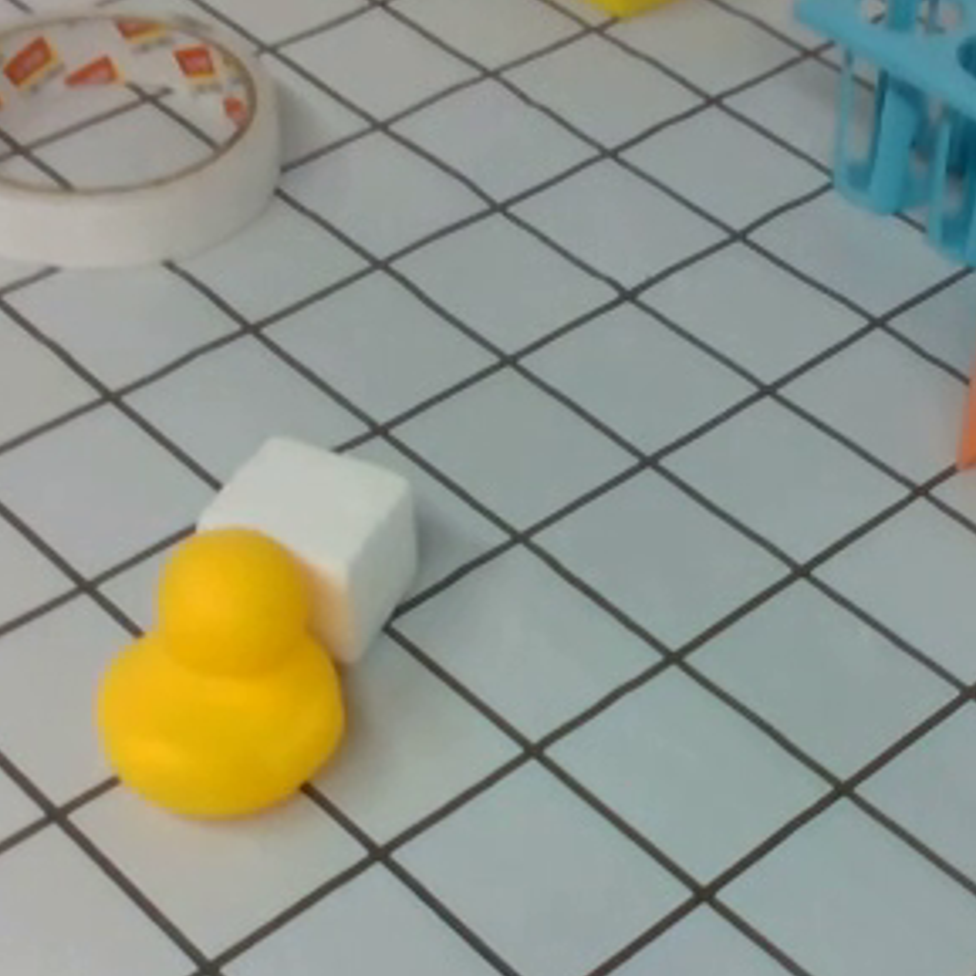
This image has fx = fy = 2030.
To help a person at the camera spot the tape roll, should I tell them it's left or right of the white block @ (336, 508)?
Answer: Left
If the image is read out row by row starting from the top, is the yellow duck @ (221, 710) reached after the tape roll?
Answer: Yes
On the horizontal interval spanning the centers of the white block @ (336, 508) and the tape roll, which end, left or right, is the white block @ (336, 508) at?
Answer: Right
Measuring in pixels up from the bottom edge of the photo, is the tape roll at a lesser height than the yellow duck?
Answer: No
Does the yellow duck miss out on being the more distant of it and the tape roll from the lens?
Answer: Yes
